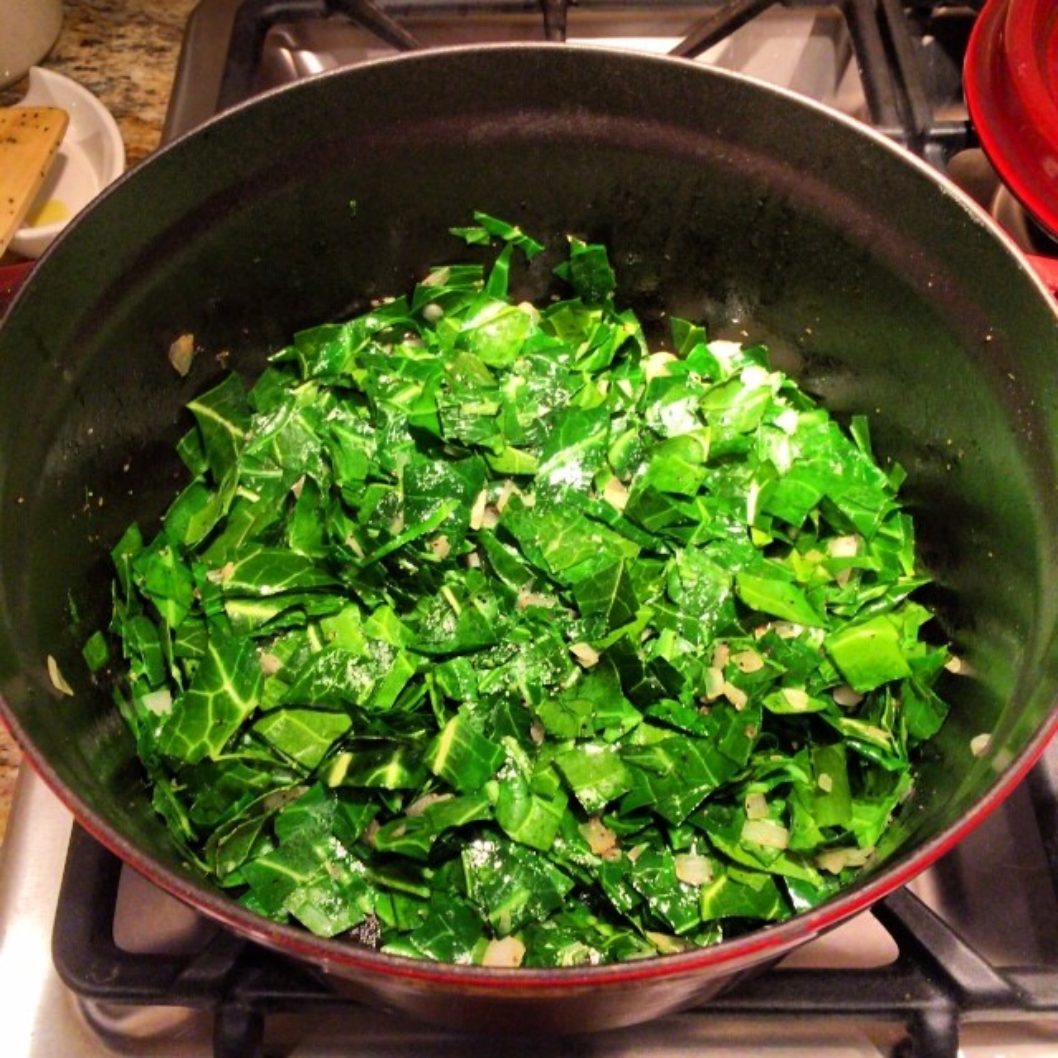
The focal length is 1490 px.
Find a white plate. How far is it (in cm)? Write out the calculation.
Position in the image: (71, 161)
Opposite edges: (37, 257), (85, 88)
Size in pixels = sqrt((85 - 37)^2 + (257 - 88)^2) = 176 px
Real size: about 6.5 cm
Depth = focal length * real size / size in pixels = 1490 * 6.5 / 176 = 55.0 cm
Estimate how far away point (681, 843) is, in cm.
41.5
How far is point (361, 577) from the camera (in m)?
0.440
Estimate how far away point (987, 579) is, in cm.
42.2
